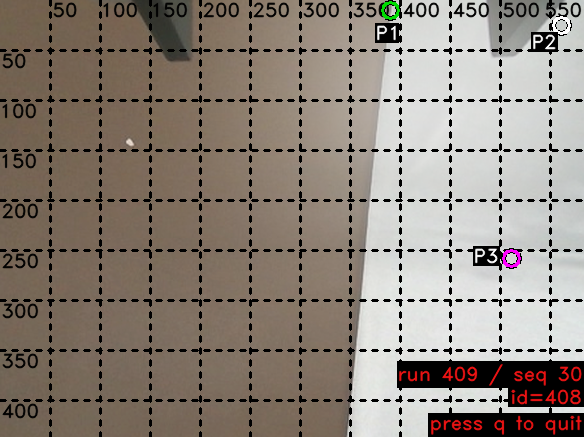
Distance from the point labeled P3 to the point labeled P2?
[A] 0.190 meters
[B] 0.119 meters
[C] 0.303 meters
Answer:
[C]
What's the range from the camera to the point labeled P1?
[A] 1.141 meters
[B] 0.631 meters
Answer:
[B]
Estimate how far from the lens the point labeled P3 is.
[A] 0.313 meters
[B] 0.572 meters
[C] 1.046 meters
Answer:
[B]
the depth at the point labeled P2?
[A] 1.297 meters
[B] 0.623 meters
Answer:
[B]
